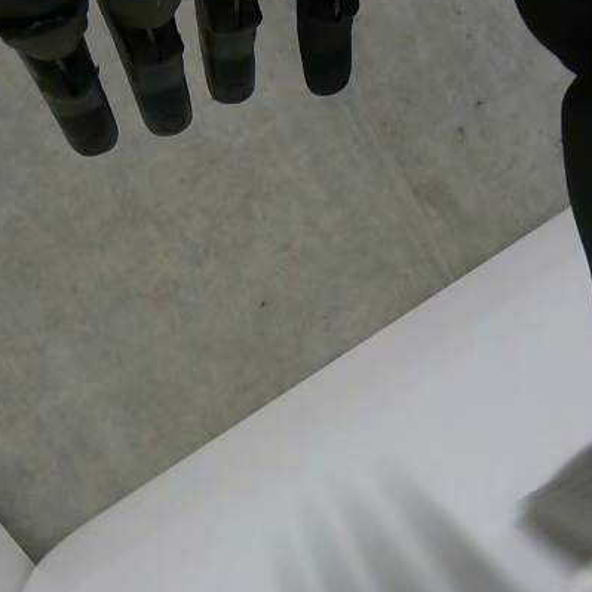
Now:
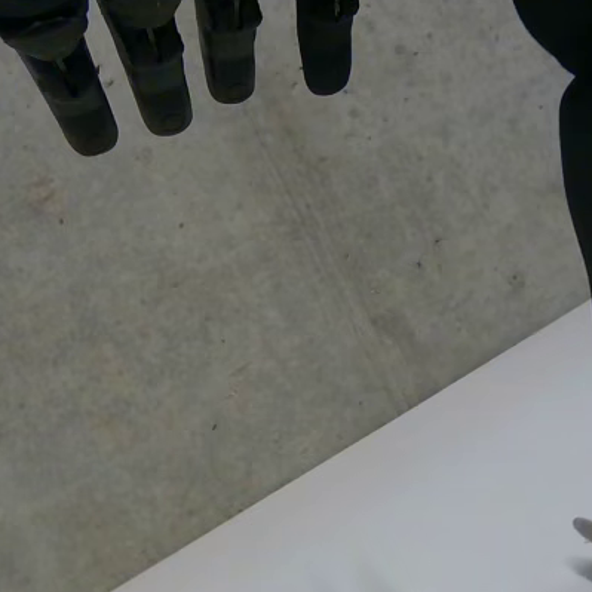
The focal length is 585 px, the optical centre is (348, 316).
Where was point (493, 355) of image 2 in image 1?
[539, 222]
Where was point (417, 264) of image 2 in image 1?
[459, 130]
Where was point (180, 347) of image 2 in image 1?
[222, 226]
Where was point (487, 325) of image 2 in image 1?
[533, 192]
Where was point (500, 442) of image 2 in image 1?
[555, 297]
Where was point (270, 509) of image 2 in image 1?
[324, 380]
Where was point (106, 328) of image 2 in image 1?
[147, 209]
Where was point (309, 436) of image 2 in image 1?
[356, 311]
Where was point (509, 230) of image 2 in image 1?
[555, 89]
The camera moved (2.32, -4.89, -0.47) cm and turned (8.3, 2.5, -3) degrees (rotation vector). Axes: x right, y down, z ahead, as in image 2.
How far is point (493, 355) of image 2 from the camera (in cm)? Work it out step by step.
Match in image 1: (539, 222)
Lens distortion: small
Without the rotation = (539, 222) rotated by (-8.3, -2.5, 3) degrees = (511, 317)
Parallax in y = 317 - 355 = -38 px
Pixels from centre = 317 - 316 = 1 px
Depth = (focal length · move down - pixels from centre · move ahead) / parallax = (585 · (-4.89) - 1 · (-0.47)) / (-38) = (-2860.65 - (-0.47)) / (-38) = -2860.18 / (-38) = 75.3 cm
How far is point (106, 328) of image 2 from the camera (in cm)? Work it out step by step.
Match in image 1: (147, 209)
Lens distortion: small
Without the rotation = (147, 209) rotated by (-8.3, -2.5, 3) degrees = (125, 283)
Parallax in y = 283 - 328 = -45 px
Pixels from centre = 283 - 316 = -33 px
Depth = (focal length · move down - pixels from centre · move ahead) / parallax = (585 · (-4.89) - (-33) · (-0.47)) / (-45) = (-2860.65 - 15.51) / (-45) = -2876.16 / (-45) = 63.9 cm
